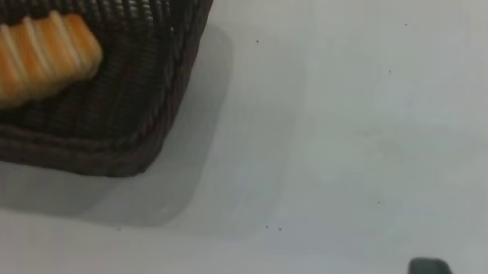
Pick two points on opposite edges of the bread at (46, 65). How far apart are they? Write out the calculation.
Real span: about 5.9 cm
Endpoints: (32, 18), (55, 94)
Apparent span = sqrt((55 - 32)^2 + (94 - 18)^2) = 79 px
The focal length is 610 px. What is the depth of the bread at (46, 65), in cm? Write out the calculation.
Distance = focal length * real span / apparent span = 610 * 5.9 / 79 = 45.6 cm
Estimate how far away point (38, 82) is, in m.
0.457
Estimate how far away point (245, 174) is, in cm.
47.6
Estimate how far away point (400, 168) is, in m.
0.487
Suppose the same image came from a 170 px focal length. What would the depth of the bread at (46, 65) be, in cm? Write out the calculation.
Distance = focal length * real span / apparent span = 170 * 5.9 / 79 = 12.7 cm
